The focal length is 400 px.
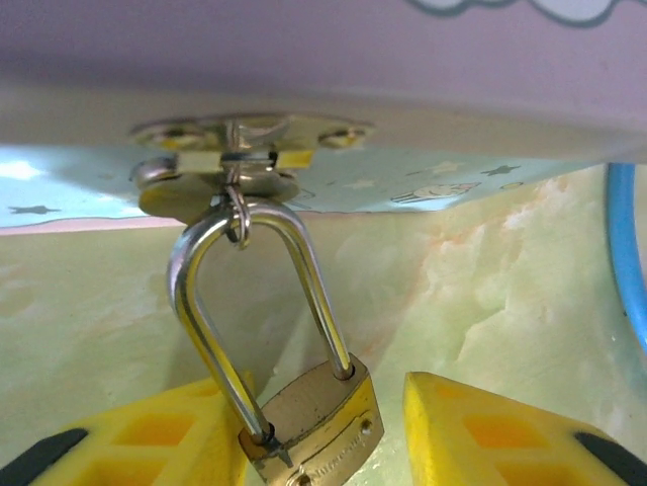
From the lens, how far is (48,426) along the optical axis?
0.260 ft

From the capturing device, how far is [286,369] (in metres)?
0.100

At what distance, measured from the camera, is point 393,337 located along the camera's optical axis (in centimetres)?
11.4

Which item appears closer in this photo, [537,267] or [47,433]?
[47,433]

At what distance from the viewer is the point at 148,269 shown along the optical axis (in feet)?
0.296

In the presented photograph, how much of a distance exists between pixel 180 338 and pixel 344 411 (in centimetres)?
4.0

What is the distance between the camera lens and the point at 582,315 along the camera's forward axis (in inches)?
5.87

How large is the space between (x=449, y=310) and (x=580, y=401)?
0.068 meters

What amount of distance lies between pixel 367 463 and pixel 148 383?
0.061 meters

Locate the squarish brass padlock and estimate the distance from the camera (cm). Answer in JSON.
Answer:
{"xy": [316, 425], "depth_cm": 8.3}

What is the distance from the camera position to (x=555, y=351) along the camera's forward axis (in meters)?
0.141

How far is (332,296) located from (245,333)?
0.083 ft

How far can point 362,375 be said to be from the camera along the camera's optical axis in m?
0.087

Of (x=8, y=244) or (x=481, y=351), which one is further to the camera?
(x=481, y=351)

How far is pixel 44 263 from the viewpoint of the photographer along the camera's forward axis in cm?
8.2

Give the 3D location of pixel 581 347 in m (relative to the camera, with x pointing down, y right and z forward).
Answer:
(0.039, 0.096, 0.147)

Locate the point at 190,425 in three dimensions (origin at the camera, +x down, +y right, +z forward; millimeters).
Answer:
(31, -23, 68)

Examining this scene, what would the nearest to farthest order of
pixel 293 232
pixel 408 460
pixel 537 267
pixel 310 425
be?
pixel 293 232 → pixel 310 425 → pixel 408 460 → pixel 537 267
